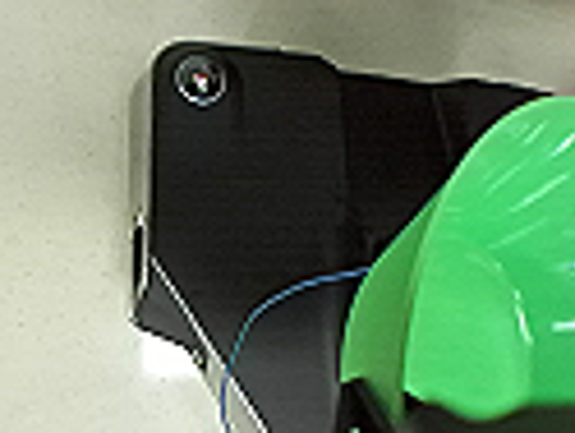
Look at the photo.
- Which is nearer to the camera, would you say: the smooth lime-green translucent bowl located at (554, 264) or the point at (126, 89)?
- the smooth lime-green translucent bowl located at (554, 264)
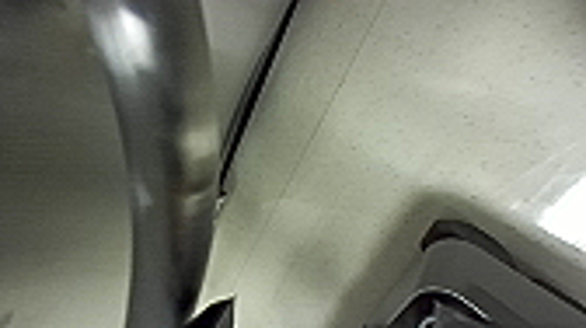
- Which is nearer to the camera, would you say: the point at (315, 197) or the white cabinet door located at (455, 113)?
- the white cabinet door located at (455, 113)
